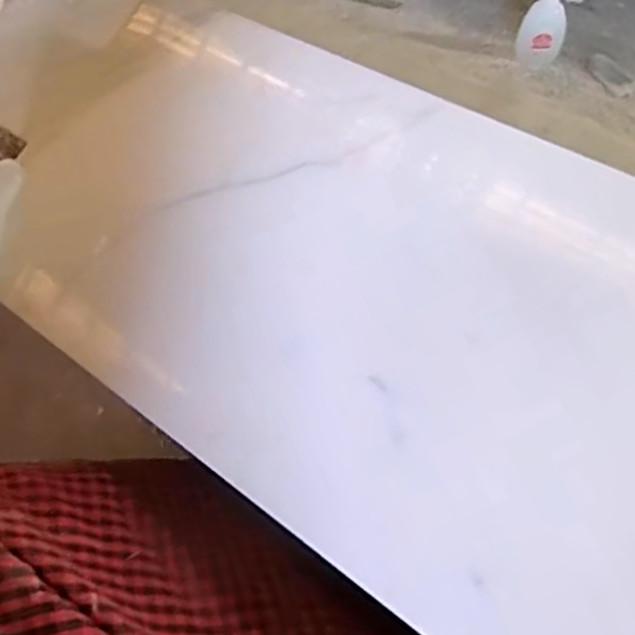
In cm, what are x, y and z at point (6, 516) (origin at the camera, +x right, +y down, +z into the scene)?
(-18.5, 11.7, 40.7)

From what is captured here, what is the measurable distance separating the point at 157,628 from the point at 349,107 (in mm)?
373

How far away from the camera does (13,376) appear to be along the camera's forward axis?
138.6 centimetres

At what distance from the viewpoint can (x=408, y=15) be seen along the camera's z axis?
2.145 ft

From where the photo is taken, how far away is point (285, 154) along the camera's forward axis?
0.473m

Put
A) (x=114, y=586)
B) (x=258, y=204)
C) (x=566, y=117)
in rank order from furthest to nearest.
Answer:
(x=566, y=117) > (x=258, y=204) > (x=114, y=586)

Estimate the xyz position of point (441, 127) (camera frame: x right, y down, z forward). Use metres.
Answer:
(0.089, -0.137, 0.437)

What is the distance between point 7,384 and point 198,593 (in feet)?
3.620

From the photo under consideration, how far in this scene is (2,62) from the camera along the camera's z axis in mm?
639

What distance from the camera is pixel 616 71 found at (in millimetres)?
581

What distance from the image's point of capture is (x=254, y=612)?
0.435 m

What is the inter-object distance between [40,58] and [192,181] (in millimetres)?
260

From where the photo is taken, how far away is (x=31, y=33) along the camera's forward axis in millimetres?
653

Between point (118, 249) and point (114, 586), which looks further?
point (118, 249)

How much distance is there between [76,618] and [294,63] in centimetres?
40.3

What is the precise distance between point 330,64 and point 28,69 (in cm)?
32.2

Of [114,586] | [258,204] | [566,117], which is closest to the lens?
[114,586]

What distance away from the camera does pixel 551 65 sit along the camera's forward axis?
592 mm

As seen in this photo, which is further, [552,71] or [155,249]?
[552,71]

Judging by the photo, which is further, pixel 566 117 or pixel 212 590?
pixel 566 117

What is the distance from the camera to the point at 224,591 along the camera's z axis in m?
0.441

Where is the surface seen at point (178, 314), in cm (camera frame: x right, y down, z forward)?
(-10.3, -0.4, 48.6)

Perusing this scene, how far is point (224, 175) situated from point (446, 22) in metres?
0.334
